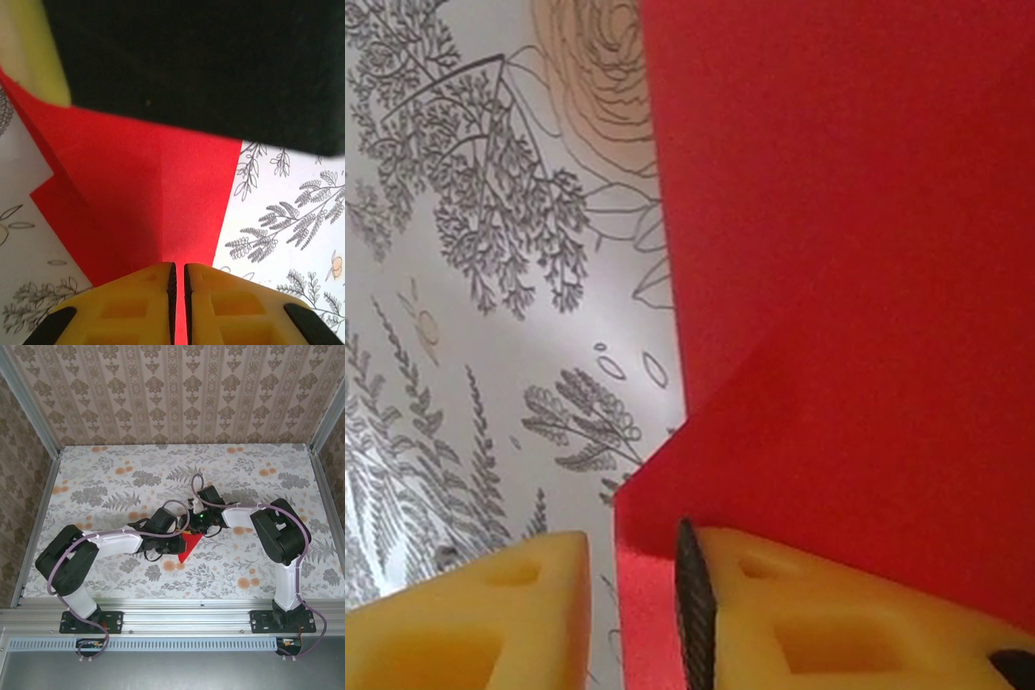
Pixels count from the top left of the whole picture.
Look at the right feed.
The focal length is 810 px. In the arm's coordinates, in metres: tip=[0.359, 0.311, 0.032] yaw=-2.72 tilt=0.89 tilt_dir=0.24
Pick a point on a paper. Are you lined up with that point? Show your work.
Paper: at (957, 237)
Where the gripper would land if it went straight down: (675, 545)
Gap right in the image ~ 0.029 m
Gap up in the image ~ 0.043 m
Image right, in the arm's axes = (cos(yaw), sin(yaw)) = (cos(-2.72), sin(-2.72)) = (-0.912, -0.409)
Image up, in the arm's axes = (-sin(yaw), cos(yaw)) = (0.409, -0.912)
Move = gap right * image right + gap up * image up = 0.029 * (-0.912, -0.409) + 0.043 * (0.409, -0.912) = (-0.009, -0.051) m
Target = tip + move = (0.359, 0.311) + (-0.009, -0.051) = (0.350, 0.260) m
Distance to move = sqrt((-0.009)**2 + (-0.051)**2) = 0.052 m
Lined up (within 0.02 m)? 0.052 >= 0.02, so no
